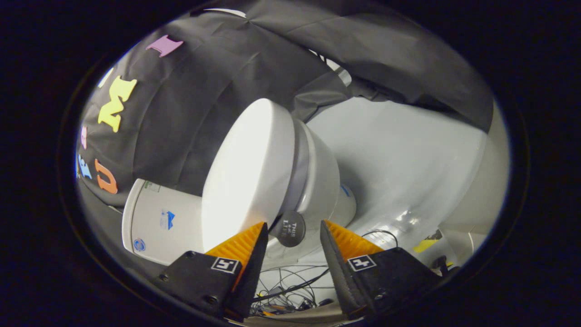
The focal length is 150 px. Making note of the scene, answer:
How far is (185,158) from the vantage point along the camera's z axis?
2.688 feet

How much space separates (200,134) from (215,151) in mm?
190

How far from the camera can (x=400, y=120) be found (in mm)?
447

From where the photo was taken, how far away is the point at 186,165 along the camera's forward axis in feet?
2.789

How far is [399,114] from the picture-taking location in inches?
17.90

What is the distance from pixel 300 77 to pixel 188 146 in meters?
0.890

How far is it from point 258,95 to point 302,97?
28.6 cm

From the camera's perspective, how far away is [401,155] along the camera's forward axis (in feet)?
1.345

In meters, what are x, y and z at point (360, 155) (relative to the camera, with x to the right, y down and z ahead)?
(0.261, -0.045, 0.537)

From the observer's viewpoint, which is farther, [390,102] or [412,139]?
[390,102]

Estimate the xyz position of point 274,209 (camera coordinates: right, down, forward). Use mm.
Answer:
(-23, 57, 160)

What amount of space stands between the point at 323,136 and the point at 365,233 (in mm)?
538

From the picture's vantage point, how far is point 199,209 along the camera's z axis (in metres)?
0.442

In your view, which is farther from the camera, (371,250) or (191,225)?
(191,225)

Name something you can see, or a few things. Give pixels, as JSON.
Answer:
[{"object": "tank", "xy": [159, 222]}, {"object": "toilet lid", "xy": [247, 177]}]

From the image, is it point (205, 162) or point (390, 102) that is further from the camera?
point (205, 162)

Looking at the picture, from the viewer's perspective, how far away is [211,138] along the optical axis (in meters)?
0.867

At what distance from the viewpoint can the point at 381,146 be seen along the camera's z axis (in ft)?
1.589
